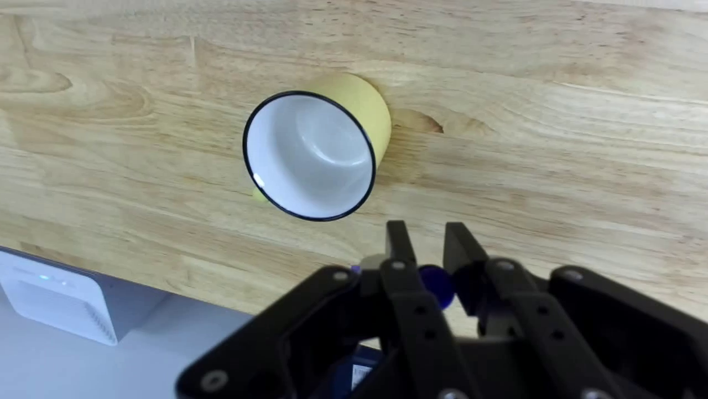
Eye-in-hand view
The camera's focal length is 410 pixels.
### Could you estimate how far the surface at (24, 28) is from the camera? I need it in inches. No need to be exact. Return JSON.
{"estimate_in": 15}

### Is the surface at (245, 37) farther from the camera than the surface at (563, 60), or is it the other way around? Return JSON.
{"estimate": "surface at (245, 37)"}

### Does the surface at (48, 82) or the surface at (458, 127) sit farther from the camera? Return JSON.
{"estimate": "surface at (48, 82)"}

### distance camera the surface at (15, 266)
I need it in inches. No need to be exact. Return JSON.
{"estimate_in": 38}

### the depth at the surface at (634, 58)? I need it in inches. No need to be exact. Return JSON.
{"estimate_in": 11}

### how far between the surface at (634, 58) and the surface at (48, 82)
I need it in inches. No need to be exact. Return JSON.
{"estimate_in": 21}

